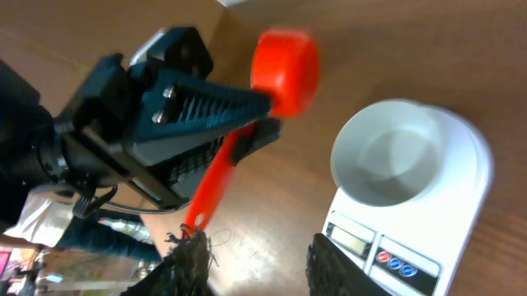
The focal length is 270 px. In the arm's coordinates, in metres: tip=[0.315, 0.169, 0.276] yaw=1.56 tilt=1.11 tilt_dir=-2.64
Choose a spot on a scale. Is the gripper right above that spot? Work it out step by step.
Scale: at (403, 239)
Where the gripper would land: (448, 268)
Error right in the picture ≈ -0.035 m
Error up in the picture ≈ 0.032 m
Picture right, in the arm's axes = (cos(yaw), sin(yaw)) = (cos(1.56), sin(1.56)) = (0.011, 1.000)
Picture up, in the arm's axes = (-sin(yaw), cos(yaw)) = (-1.000, 0.011)
Move = error right × picture right + error up × picture up = -0.035 × (0.011, 1.000) + 0.032 × (-1.000, 0.011) = (-0.032, -0.035) m
New position = tip + move = (0.315, 0.169) + (-0.032, -0.035) = (0.283, 0.134) m
Length of the move = √((-0.032)² + (-0.035)²) = 0.047 m
Lined up (within 0.02 m)? 0.047 ≥ 0.02, so no
